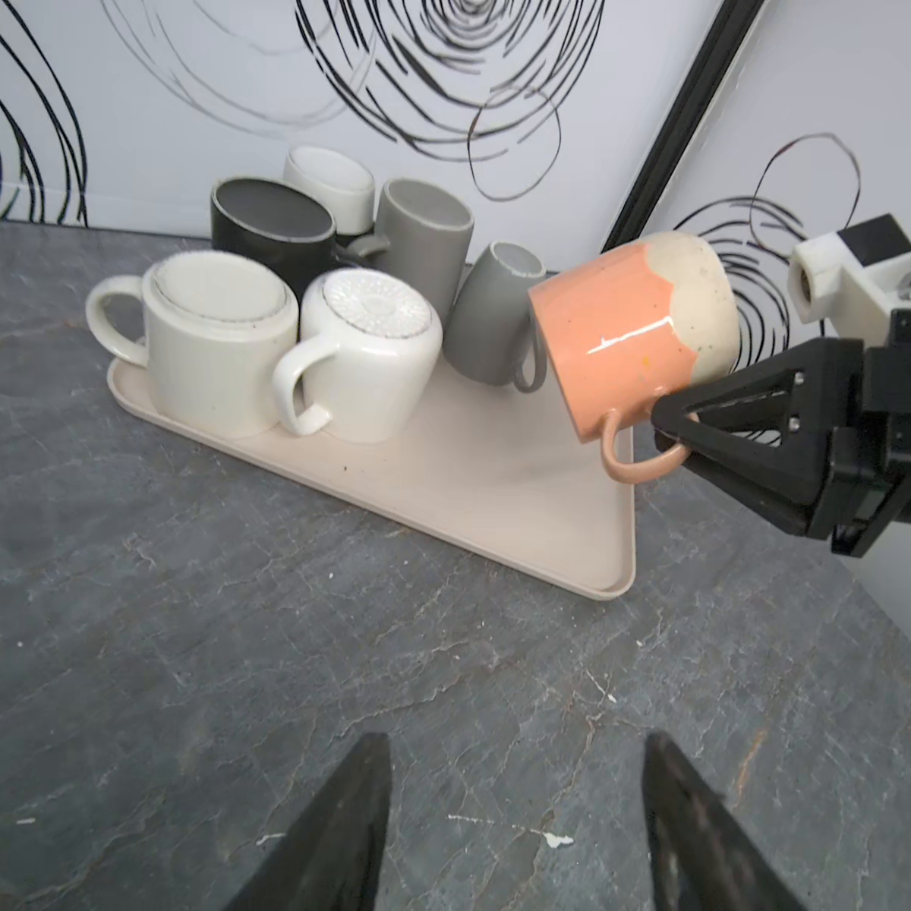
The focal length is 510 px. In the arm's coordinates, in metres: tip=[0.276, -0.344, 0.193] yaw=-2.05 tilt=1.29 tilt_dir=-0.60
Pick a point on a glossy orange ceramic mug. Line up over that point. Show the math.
Glossy orange ceramic mug: at (635, 317)
Where the gripper would land: (339, 909)
Gap right in the picture ≈ 0.065 m
Gap up in the picture ≈ 0.190 m
Picture right, in the arm's axes = (cos(yaw), sin(yaw)) = (cos(-2.05), sin(-2.05)) = (-0.461, -0.887)
Picture up, in the arm's axes = (-sin(yaw), cos(yaw)) = (0.887, -0.461)
Move = gap right × picture right + gap up × picture up = 0.065 × (-0.461, -0.887) + 0.190 × (0.887, -0.461) = (0.139, -0.145) m
New position = tip + move = (0.276, -0.344) + (0.139, -0.145) = (0.415, -0.489) m
Distance to move = √(0.139² + (-0.145)²) = 0.201 m
Lined up already (within 0.02 m)? 0.201 ≥ 0.02, so no
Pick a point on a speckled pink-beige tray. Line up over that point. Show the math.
Speckled pink-beige tray: at (487, 476)
Where the gripper would land: (339, 909)
Gap right in the picture ≈ 0.055 m
Gap up in the picture ≈ 0.250 m
Picture right, in the arm's axes = (cos(yaw), sin(yaw)) = (cos(-2.05), sin(-2.05)) = (-0.461, -0.887)
Picture up, in the arm's axes = (-sin(yaw), cos(yaw)) = (0.887, -0.461)
Move = gap right × picture right + gap up × picture up = 0.055 × (-0.461, -0.887) + 0.250 × (0.887, -0.461) = (0.196, -0.164) m
New position = tip + move = (0.276, -0.344) + (0.196, -0.164) = (0.472, -0.508) m
Distance to move = √(0.196² + (-0.164)²) = 0.256 m
Lined up already (within 0.02 m)? 0.256 ≥ 0.02, so no
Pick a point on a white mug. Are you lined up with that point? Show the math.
White mug: at (219, 311)
Where the gripper would land: (339, 909)
Gap right in the picture ≈ -0.136 m
Gap up in the picture ≈ 0.234 m
Picture right, in the arm's axes = (cos(yaw), sin(yaw)) = (cos(-2.05), sin(-2.05)) = (-0.461, -0.887)
Picture up, in the arm's axes = (-sin(yaw), cos(yaw)) = (0.887, -0.461)
Move = gap right × picture right + gap up × picture up = -0.136 × (-0.461, -0.887) + 0.234 × (0.887, -0.461) = (0.270, 0.013) m
New position = tip + move = (0.276, -0.344) + (0.270, 0.013) = (0.546, -0.331) m
Distance to move = √(0.270² + 0.013²) = 0.270 m
Lined up (within 0.02 m)? 0.270 ≥ 0.02, so no
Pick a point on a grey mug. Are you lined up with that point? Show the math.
Grey mug: at (493, 333)
Where the gripper would land: (339, 909)
Gap right in the picture ≈ 0.038 m
Gap up in the picture ≈ 0.362 m
Picture right, in the arm's axes = (cos(yaw), sin(yaw)) = (cos(-2.05), sin(-2.05)) = (-0.461, -0.887)
Picture up, in the arm's axes = (-sin(yaw), cos(yaw)) = (0.887, -0.461)
Move = gap right × picture right + gap up × picture up = 0.038 × (-0.461, -0.887) + 0.362 × (0.887, -0.461) = (0.304, -0.201) m
New position = tip + move = (0.276, -0.344) + (0.304, -0.201) = (0.580, -0.545) m
Distance to move = √(0.304² + (-0.201)²) = 0.364 m
Lined up (within 0.02 m)? 0.364 ≥ 0.02, so no
